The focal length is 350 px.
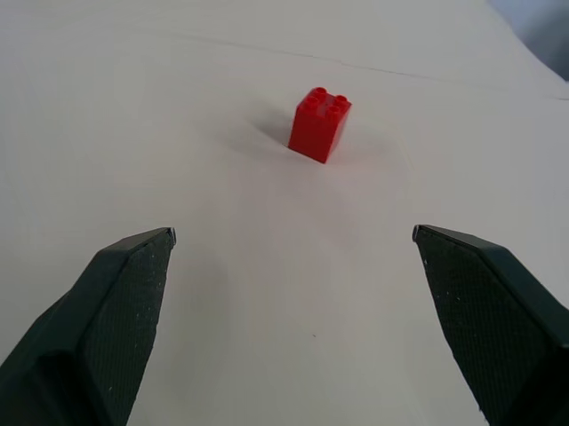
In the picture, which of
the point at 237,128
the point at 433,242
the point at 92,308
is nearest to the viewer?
the point at 92,308

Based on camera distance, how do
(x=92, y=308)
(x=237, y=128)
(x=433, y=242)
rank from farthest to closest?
1. (x=237, y=128)
2. (x=433, y=242)
3. (x=92, y=308)

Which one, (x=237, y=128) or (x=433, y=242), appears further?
(x=237, y=128)

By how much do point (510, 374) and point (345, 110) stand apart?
195 millimetres

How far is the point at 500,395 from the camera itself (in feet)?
0.214

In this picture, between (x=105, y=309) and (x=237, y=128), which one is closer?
(x=105, y=309)

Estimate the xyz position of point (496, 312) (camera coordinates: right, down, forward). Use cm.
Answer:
(4.2, 1.9, 6.6)

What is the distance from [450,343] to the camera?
8.3 centimetres

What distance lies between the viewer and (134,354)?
0.241 feet

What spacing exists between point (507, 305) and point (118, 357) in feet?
0.240

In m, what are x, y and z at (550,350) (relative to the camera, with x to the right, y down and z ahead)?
(0.044, 0.022, 0.056)

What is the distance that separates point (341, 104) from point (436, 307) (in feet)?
0.561

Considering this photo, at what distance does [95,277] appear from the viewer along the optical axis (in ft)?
0.220

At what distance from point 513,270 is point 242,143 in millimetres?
217

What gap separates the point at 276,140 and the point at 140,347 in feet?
0.698

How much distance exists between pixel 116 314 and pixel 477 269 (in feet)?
0.238

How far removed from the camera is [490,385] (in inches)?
2.67

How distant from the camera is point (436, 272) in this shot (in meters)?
0.091

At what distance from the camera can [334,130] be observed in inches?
9.05

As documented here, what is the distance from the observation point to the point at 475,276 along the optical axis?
0.240 ft

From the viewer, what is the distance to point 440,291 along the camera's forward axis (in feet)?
0.291

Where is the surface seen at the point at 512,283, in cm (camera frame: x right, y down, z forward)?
(4.4, 1.4, 6.5)
